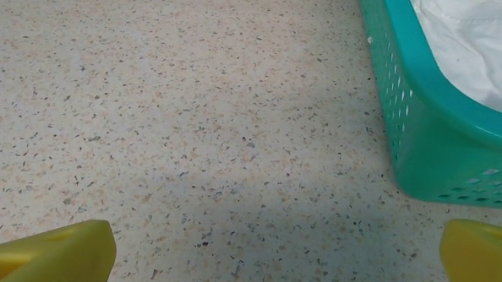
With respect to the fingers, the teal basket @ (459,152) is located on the right.
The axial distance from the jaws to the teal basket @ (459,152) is 2.1 inches.
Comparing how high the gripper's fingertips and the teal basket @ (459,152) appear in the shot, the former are lower.
